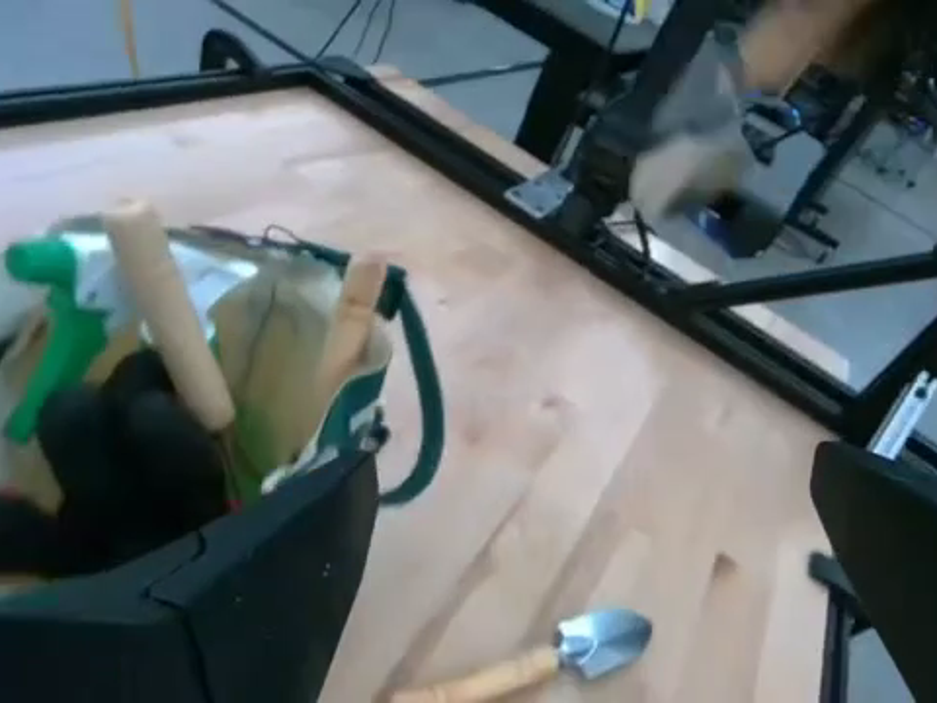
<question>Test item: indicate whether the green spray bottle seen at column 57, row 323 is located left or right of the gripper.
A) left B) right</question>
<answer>A)</answer>
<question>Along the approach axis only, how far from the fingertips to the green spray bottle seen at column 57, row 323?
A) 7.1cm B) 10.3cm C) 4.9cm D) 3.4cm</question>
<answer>B)</answer>
